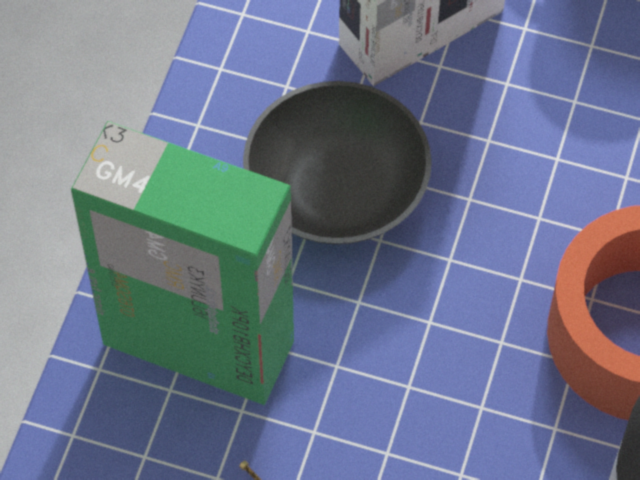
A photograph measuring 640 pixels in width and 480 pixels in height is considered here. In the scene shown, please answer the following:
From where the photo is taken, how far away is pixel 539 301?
1131 mm

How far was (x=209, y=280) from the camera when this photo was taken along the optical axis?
997mm

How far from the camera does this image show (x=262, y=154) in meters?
1.155

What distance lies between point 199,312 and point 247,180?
91 mm

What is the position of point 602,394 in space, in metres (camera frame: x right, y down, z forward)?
(0.146, 0.080, 1.084)

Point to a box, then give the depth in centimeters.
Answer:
(188, 260), 98.7 centimeters

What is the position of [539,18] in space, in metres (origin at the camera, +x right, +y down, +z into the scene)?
(0.128, -0.129, 1.219)

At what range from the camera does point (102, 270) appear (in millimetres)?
1036

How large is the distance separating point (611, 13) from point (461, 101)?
10.8 centimetres

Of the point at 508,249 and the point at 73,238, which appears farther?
the point at 73,238

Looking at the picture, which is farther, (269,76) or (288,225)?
(269,76)

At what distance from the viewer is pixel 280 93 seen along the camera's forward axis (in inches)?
47.02

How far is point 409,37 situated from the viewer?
117.6 cm

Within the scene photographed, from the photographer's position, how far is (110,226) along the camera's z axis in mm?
989

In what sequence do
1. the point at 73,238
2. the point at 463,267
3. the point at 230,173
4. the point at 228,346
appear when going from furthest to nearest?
the point at 73,238, the point at 463,267, the point at 228,346, the point at 230,173

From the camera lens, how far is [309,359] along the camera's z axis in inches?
43.88

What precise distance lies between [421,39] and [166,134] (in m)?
0.154

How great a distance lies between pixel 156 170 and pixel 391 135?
0.734ft
